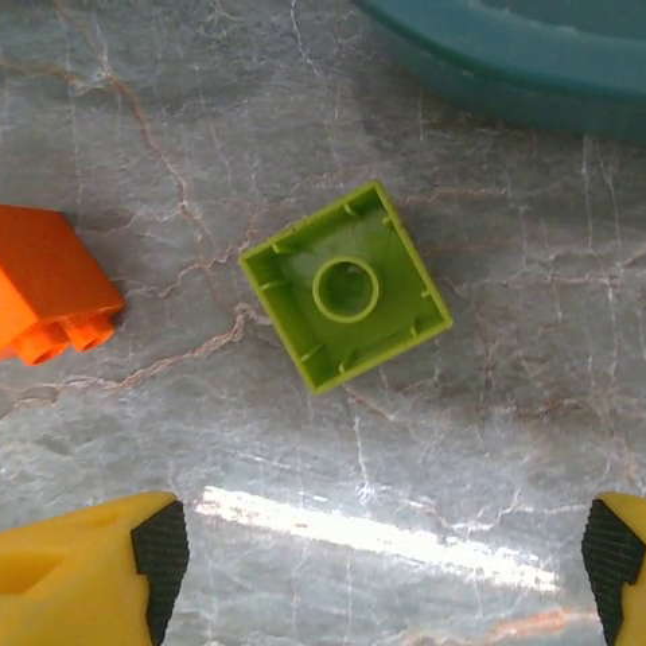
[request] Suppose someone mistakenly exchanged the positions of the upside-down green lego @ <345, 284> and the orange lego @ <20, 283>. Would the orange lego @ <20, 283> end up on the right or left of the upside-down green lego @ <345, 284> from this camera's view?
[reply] right
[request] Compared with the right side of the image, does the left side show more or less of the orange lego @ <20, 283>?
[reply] more
